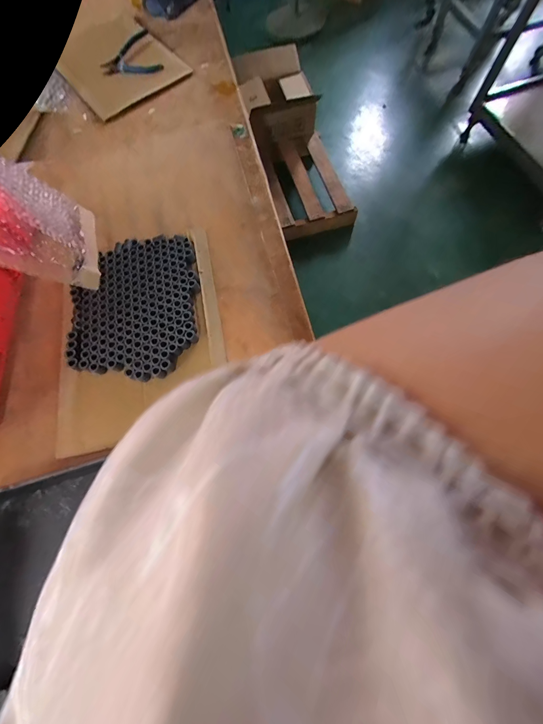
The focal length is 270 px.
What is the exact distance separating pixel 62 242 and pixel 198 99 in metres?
0.491

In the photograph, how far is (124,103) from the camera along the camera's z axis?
0.608 m

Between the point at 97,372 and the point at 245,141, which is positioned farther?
the point at 245,141

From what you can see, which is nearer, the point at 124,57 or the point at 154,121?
the point at 154,121

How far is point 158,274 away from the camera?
41.7 centimetres

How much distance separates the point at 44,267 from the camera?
366 millimetres

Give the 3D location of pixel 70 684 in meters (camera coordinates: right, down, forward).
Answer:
(-0.025, 0.040, 0.034)

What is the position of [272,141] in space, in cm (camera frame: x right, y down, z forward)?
(0.3, -112.3, 138.6)

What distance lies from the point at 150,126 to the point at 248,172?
249mm

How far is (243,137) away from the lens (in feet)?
1.847

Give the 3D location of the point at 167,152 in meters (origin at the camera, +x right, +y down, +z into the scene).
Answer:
(-0.201, -0.407, 0.528)

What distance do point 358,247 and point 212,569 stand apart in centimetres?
152.1

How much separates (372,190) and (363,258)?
0.988 ft

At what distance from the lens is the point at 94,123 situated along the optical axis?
1.939ft

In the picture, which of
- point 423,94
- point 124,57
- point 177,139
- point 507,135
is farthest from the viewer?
point 423,94

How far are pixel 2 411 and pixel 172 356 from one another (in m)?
0.249

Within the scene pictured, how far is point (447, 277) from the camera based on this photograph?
1357mm

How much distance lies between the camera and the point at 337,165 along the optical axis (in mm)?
1570

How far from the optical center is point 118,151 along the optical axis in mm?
531

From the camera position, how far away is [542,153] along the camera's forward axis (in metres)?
1.434

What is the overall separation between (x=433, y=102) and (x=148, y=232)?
2.534 meters

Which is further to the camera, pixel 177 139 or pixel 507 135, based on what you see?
pixel 507 135

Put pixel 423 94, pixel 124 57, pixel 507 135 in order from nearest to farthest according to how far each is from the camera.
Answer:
pixel 124 57
pixel 507 135
pixel 423 94
